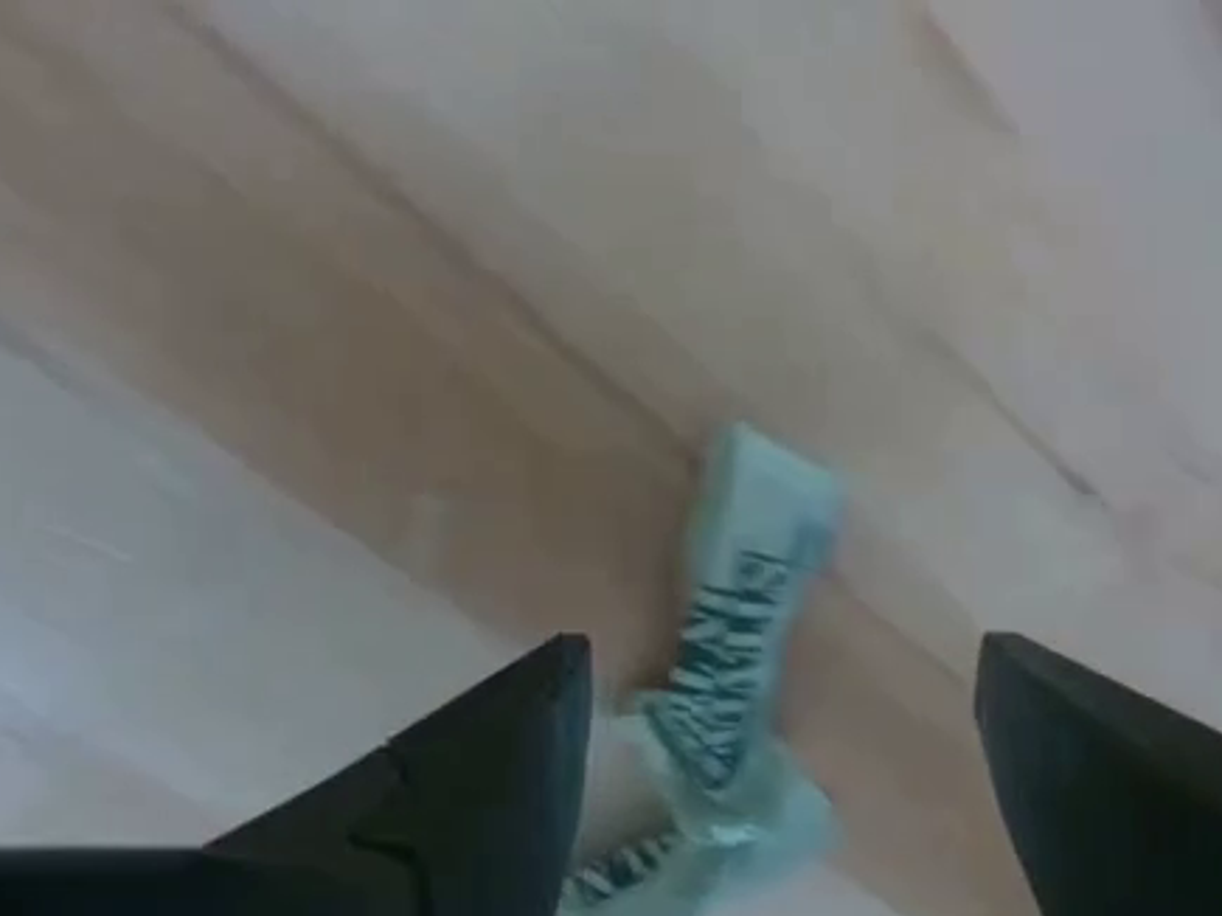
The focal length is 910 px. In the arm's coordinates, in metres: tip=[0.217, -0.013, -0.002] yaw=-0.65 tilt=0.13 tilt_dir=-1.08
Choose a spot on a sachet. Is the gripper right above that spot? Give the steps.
Sachet: pixel (737, 633)
Going straight down, the gripper lands at: (773, 622)
Offset right in the image ≈ -0.004 m
Offset up in the image ≈ -0.001 m
Image right, in the arm's axes = (cos(yaw), sin(yaw)) = (cos(-0.65), sin(-0.65)) = (0.796, -0.605)
Image up, in the arm's axes = (-sin(yaw), cos(yaw)) = (0.605, 0.796)
Move = offset right × image right + offset up × image up = -0.004 × (0.796, -0.605) + (-0.001) × (0.605, 0.796) = (-0.004, 0.002) m
New position = tip + move = (0.217, -0.013) + (-0.004, 0.002) = (0.213, -0.011) m
Distance to move = √((-0.004)² + 0.002²) = 0.004 m
Lined up (within 0.02 m)? 0.004 < 0.02, so yes
